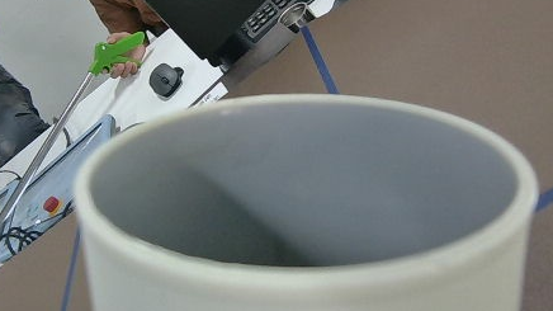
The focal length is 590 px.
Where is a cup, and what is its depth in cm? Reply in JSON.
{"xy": [287, 245], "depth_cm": 15.8}
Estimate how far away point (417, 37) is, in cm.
58.5
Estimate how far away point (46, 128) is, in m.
1.723
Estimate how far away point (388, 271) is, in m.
0.081
